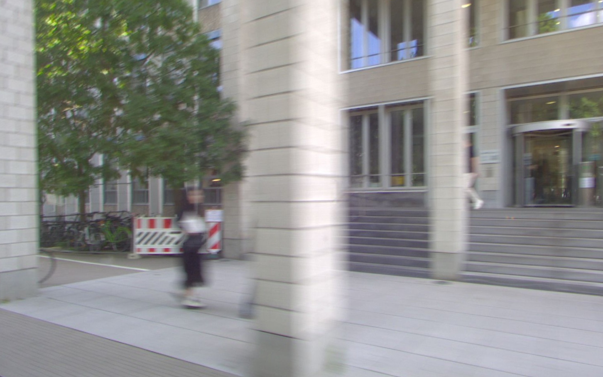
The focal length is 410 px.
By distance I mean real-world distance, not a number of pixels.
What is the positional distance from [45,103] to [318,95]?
9.11 m

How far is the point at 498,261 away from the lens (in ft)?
25.5

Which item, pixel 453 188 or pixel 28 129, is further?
pixel 453 188

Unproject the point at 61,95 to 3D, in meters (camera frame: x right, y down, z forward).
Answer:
(-5.58, -2.08, 9.73)

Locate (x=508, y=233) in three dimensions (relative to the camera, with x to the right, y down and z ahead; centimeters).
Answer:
(441, 93, 854)

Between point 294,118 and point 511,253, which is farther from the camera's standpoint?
point 511,253

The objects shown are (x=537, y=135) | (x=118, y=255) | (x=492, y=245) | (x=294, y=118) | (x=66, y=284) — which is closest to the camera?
(x=294, y=118)

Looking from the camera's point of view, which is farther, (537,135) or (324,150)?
(537,135)

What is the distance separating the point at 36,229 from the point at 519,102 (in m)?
15.4

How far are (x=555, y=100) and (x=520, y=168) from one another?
168 inches

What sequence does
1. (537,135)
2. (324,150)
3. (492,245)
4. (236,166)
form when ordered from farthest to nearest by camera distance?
(537,135) → (236,166) → (492,245) → (324,150)

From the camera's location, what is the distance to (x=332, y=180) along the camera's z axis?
346 cm

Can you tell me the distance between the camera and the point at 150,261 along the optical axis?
34.3 ft

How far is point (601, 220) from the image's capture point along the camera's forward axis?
322 inches

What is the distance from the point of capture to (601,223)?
7.93 m

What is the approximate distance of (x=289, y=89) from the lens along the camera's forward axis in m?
3.12

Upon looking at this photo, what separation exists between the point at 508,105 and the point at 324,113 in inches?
470

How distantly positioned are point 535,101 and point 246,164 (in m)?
11.0

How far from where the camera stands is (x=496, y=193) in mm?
12147

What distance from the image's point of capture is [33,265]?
254 inches

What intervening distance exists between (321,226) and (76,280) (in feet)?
21.1

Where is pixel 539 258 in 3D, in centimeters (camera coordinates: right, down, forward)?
(449, 125, 752)

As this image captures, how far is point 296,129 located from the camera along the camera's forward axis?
3.08 meters
